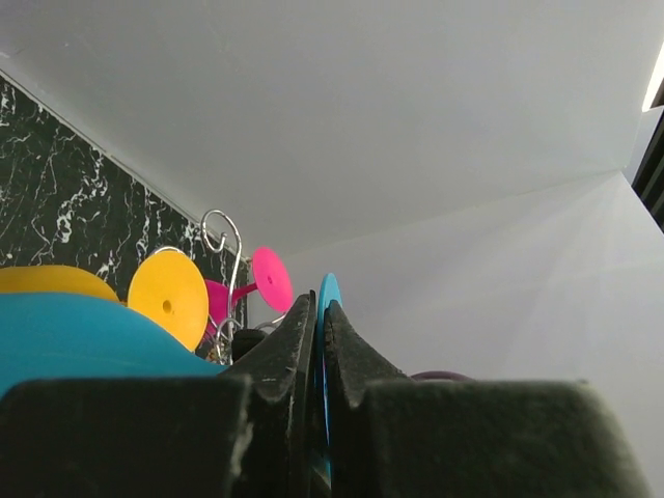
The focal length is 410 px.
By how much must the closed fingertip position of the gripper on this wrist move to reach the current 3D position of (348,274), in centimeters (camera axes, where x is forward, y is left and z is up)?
(92.3, -6.4, -4.0)

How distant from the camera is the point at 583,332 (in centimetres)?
78.4

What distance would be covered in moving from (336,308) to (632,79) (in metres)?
0.87

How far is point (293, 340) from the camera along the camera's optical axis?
99mm

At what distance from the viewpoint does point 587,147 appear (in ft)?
2.83

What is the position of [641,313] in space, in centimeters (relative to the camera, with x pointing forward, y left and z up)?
(75.8, -60.0, -11.7)

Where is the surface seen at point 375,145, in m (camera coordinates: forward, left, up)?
(0.828, -0.103, 0.216)

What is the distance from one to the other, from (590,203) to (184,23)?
2.938 ft

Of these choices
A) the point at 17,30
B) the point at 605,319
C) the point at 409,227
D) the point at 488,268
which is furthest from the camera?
the point at 409,227

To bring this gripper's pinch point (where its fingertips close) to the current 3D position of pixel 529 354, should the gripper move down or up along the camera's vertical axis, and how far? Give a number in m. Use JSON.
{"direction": "down", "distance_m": 0.186}

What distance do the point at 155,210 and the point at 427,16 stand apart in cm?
60.6

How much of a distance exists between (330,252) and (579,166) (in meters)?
0.63

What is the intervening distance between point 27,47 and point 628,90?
100.0cm

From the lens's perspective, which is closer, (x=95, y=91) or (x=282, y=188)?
(x=95, y=91)

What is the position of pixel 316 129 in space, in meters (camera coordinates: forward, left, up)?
(0.778, 0.015, 0.235)

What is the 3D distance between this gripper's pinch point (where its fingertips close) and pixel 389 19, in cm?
59.4

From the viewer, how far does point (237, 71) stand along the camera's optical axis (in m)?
0.65

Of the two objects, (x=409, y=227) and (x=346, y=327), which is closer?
(x=346, y=327)

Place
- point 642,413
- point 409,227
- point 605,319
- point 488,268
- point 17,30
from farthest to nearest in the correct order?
point 409,227
point 488,268
point 605,319
point 642,413
point 17,30

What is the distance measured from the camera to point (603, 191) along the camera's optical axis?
35.82 inches

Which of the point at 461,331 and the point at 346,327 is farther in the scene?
the point at 461,331

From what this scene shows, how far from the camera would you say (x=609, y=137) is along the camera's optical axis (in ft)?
2.75

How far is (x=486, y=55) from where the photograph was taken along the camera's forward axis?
66.7 cm

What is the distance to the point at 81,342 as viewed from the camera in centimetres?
14.8

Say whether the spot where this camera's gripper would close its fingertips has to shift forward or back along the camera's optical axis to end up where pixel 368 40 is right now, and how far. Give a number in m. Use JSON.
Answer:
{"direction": "forward", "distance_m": 0.482}

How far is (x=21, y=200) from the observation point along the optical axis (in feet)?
1.80

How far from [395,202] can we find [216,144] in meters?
0.45
